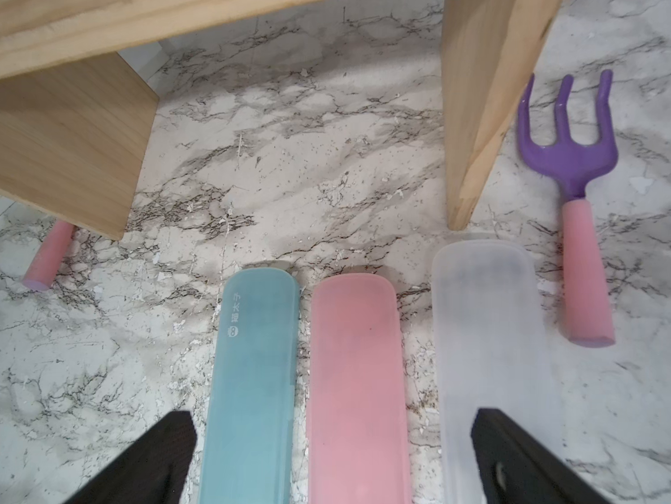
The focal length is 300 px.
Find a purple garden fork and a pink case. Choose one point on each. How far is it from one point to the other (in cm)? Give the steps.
Purple garden fork: at (571, 162), depth: about 25.1 cm
Pink case: at (359, 489), depth: about 22.6 cm
Gap across the image: about 29.7 cm
Depth gap = 25.1 - 22.6 = 2.5 cm
Straight-line distance = sqrt(gap across the image^2 + depth gap^2) = sqrt(29.7^2 + 2.5^2) = 29.8 cm
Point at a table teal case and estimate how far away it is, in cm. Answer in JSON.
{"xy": [248, 424], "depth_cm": 25.4}
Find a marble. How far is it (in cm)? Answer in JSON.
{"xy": [291, 175], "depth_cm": 33.0}
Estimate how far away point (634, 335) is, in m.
0.214
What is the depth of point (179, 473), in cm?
9.1
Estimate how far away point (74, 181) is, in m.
0.315
